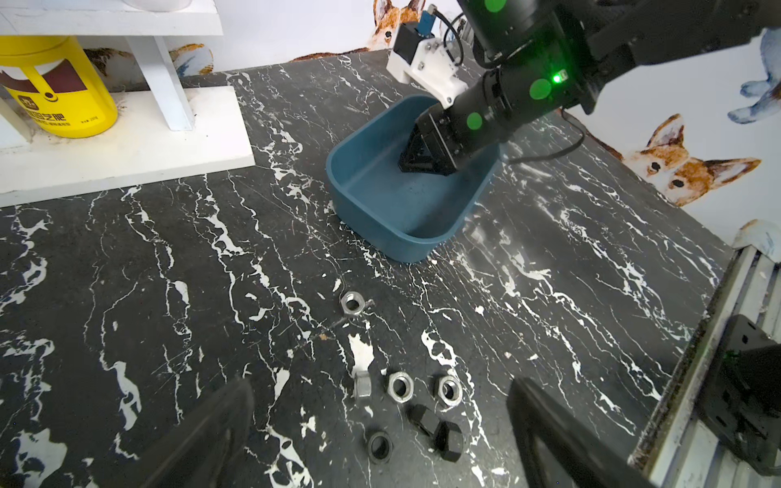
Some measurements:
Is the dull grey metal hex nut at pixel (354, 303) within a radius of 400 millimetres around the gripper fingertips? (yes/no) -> yes
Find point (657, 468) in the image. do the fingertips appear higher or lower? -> higher
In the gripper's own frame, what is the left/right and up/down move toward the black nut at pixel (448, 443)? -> 5 centimetres right / 15 centimetres down
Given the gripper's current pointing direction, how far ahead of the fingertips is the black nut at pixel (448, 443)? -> 6 centimetres
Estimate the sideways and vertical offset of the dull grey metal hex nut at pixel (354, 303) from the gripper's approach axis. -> 3 centimetres left / 10 centimetres down
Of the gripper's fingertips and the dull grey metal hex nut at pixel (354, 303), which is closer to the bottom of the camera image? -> the gripper's fingertips
